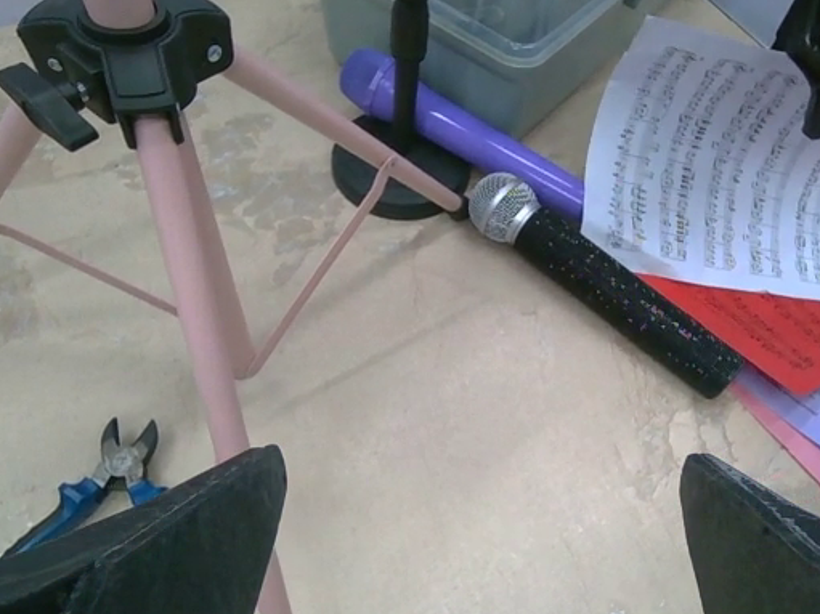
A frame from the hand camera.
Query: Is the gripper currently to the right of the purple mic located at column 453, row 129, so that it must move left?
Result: Yep
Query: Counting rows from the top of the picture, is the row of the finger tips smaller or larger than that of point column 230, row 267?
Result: Larger
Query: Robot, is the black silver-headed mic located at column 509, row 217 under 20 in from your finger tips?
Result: Yep
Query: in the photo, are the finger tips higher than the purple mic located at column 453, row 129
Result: Nope
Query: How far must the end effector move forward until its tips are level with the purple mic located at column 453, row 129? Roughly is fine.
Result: 40 cm
